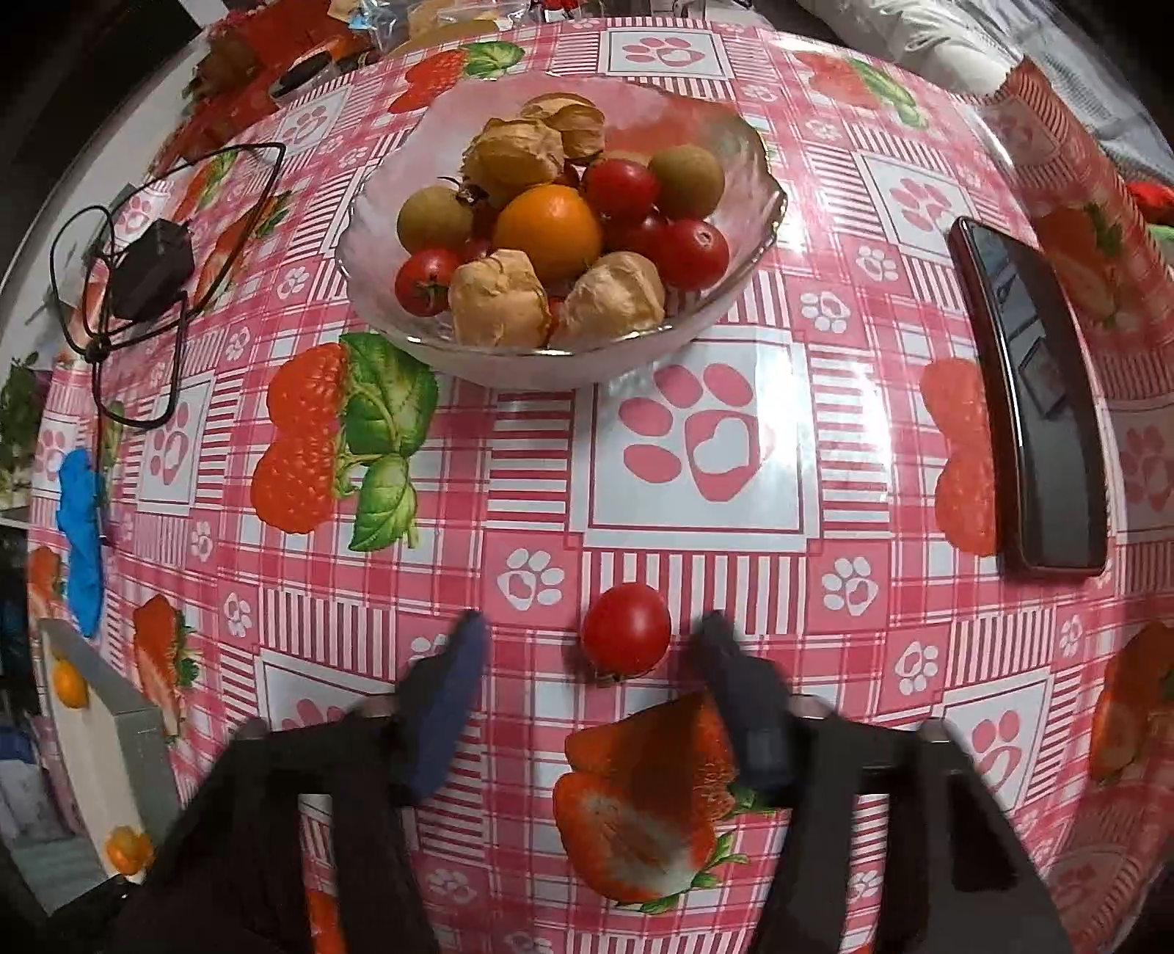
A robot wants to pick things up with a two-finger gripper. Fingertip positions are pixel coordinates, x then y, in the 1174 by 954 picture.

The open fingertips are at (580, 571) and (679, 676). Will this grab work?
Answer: Yes

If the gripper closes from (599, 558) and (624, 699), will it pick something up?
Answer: Yes

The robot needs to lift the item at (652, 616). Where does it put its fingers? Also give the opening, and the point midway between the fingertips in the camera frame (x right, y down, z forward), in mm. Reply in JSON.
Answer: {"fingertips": [[550, 619], [704, 633]], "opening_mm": 47, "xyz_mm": [11, 38, 132]}

